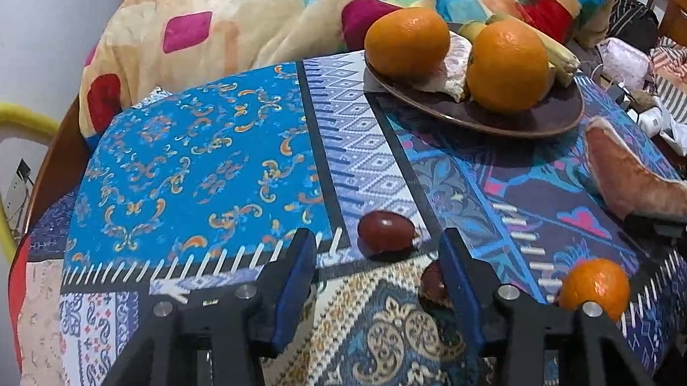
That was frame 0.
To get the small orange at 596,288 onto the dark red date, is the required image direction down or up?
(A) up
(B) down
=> A
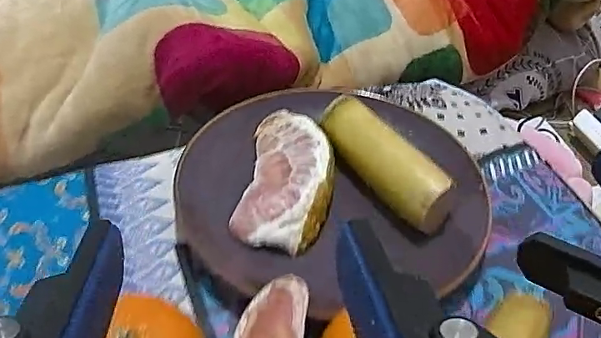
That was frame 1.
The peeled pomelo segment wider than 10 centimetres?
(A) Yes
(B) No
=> B
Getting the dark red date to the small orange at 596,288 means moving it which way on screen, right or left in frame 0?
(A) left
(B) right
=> B
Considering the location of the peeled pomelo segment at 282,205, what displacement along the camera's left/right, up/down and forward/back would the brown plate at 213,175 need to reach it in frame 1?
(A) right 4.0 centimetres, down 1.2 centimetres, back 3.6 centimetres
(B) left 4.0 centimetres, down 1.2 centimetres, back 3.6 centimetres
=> A
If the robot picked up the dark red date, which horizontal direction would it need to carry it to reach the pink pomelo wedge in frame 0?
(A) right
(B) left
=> A
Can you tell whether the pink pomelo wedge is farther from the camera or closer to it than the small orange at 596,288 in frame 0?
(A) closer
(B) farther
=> B
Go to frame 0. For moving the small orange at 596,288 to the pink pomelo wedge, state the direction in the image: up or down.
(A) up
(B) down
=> A
